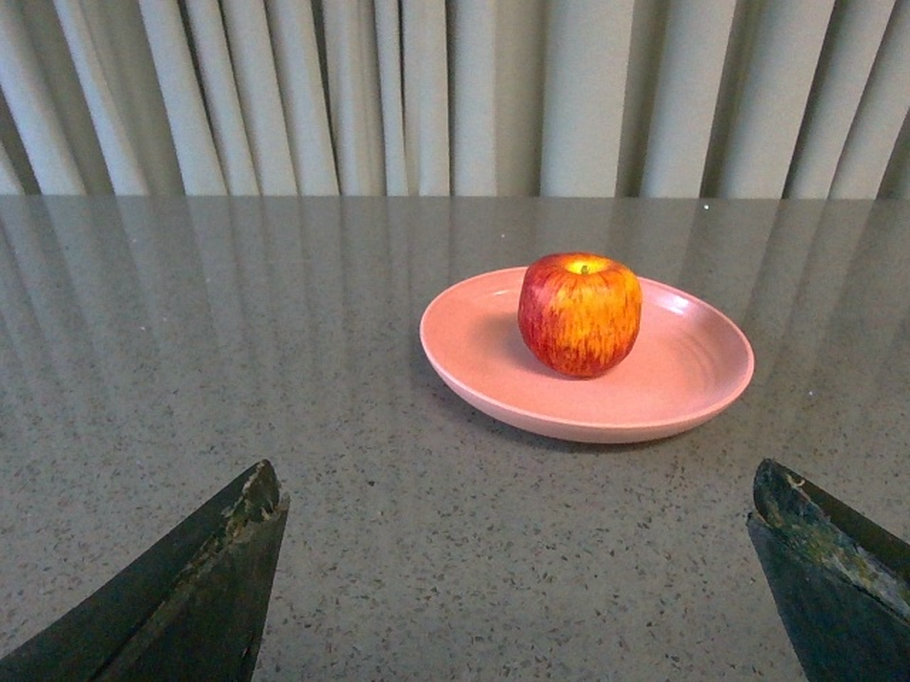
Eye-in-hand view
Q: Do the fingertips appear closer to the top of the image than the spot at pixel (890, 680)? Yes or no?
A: yes
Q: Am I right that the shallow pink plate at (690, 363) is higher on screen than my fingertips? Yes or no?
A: yes
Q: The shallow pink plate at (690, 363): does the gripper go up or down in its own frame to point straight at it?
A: down
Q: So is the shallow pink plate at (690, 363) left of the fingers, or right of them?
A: right
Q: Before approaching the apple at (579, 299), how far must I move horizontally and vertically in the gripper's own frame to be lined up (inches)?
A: right: 2.3 inches, down: 2.3 inches
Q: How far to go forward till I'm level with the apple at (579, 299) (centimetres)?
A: 19.8 centimetres
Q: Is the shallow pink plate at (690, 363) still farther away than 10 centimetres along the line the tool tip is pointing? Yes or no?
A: yes
